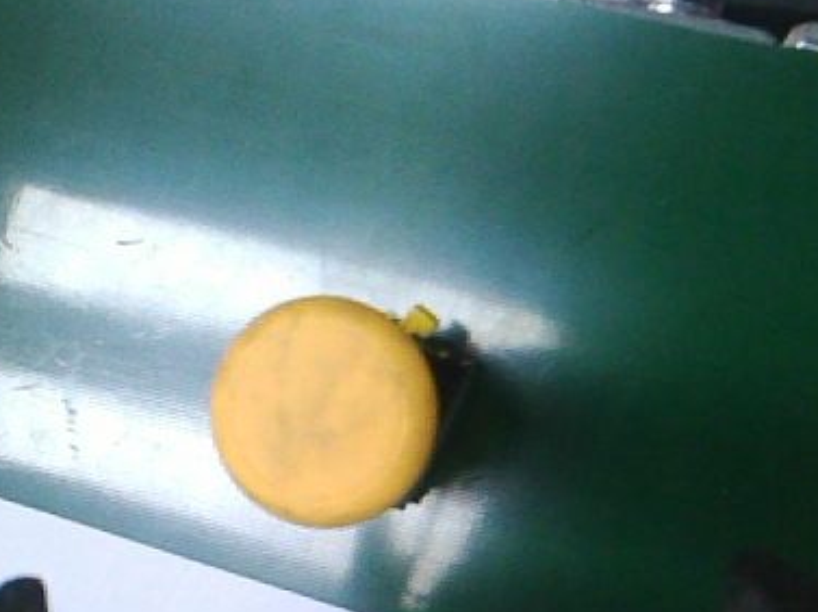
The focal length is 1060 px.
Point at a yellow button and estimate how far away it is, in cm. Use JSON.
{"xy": [324, 398], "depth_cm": 15.6}
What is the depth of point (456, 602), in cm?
23.9
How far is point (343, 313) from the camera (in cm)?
15.7
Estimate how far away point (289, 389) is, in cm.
15.7
